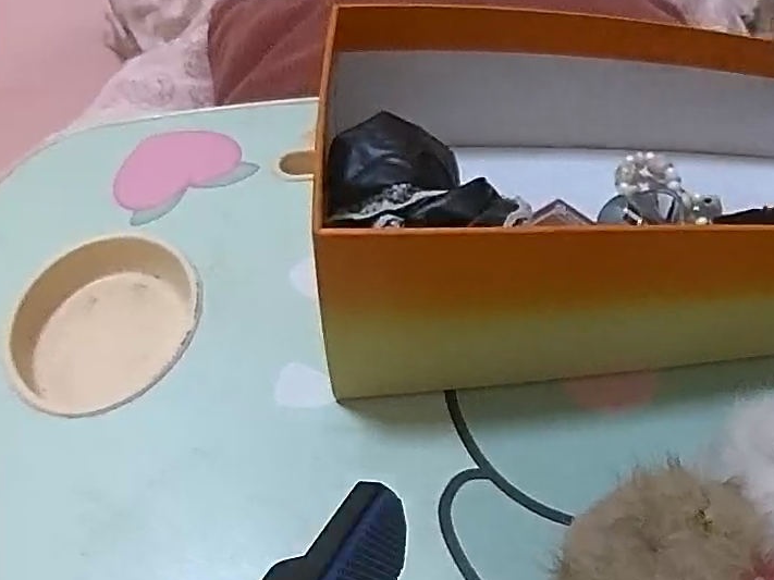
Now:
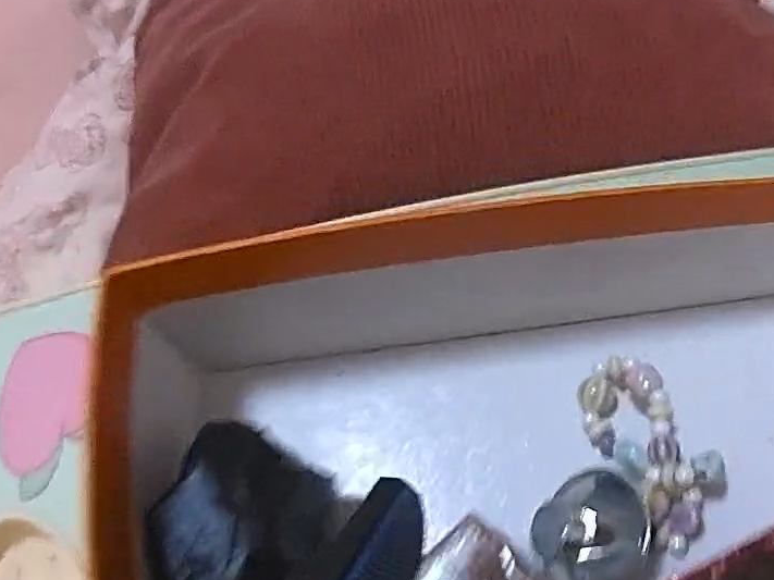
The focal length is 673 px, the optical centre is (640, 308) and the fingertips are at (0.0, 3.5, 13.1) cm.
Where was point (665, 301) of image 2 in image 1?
[665, 136]
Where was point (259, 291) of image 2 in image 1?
[410, 55]
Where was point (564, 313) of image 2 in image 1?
[601, 130]
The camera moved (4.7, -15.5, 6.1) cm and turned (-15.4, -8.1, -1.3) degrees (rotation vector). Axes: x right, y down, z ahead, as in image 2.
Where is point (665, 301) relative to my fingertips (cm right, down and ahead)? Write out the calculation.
Match in image 1: (665, 136)
Lens distortion: small
Corrected for the turn = (665, 136) rotated by (15.4, 8.1, 1.3) degrees = (777, -80)
Disparity in y = -80 − 301 = -381 px
Pixels from centre = -80 − 308 = -388 px
Depth = (focal length × move down − pixels from centre × move ahead) / disparity = (673 × (-15.5) − (-388) × 6.1) / (-381) = (-10431.5 − (-2366.8)) / (-381) = -8064.7 / (-381) = 21.2 cm
Right of the camera = (x − centre x) × depth / focal length = (665 − 640) × 21.2 / 673 = 0.8 cm
Down from the camera = (y − centre y) × depth / focal length = (301 − 308) × 21.2 / 673 = -0.2 cm
From the fingertips = (right, down, depth) − fingertips = (0.8, -0.2, 21.2) − (0.0, 3.5, 13.1) = (0.8, -3.7, 8.1) cm
Would closing now pinch that exact spot? no
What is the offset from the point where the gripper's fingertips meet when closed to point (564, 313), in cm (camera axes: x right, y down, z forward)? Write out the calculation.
Match in image 1: (601, 130)
Lens distortion: small
Corrected for the turn = (601, 130) rotated by (15.4, 8.1, 1.3) degrees = (705, -85)
Disparity in y = -85 − 313 = -398 px
Pixels from centre = -85 − 308 = -393 px
Depth = (focal length × move down − pixels from centre × move ahead) / disparity = (673 × (-15.5) − (-393) × 6.1) / (-398) = (-10431.5 − (-2397.3)) / (-398) = -8034.2 / (-398) = 20.2 cm
Right of the camera = (x − centre x) × depth / focal length = (564 − 640) × 20.2 / 673 = -2.3 cm
Down from the camera = (y − centre y) × depth / focal length = (313 − 308) × 20.2 / 673 = 0.2 cm
From the fingertips = (right, down, depth) − fingertips = (-2.3, 0.2, 20.2) − (0.0, 3.5, 13.1) = (-2.3, -3.3, 7.1) cm
Would closing now pinch that exact spot? no
